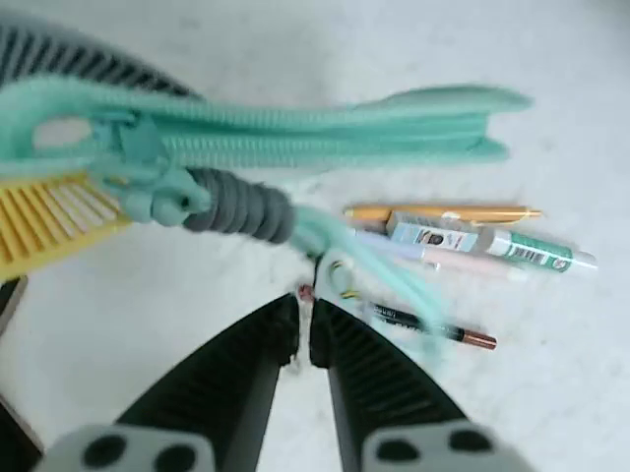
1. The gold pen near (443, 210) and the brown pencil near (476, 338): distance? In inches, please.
3.8 inches.
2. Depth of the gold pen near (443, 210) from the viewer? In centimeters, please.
33.1 centimeters.
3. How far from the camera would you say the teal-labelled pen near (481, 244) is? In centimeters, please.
33.1 centimeters.
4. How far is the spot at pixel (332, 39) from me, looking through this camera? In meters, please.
0.339 meters.
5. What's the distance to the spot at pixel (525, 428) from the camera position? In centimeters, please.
33.3 centimeters.
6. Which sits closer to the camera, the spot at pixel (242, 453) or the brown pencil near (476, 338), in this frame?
The spot at pixel (242, 453).
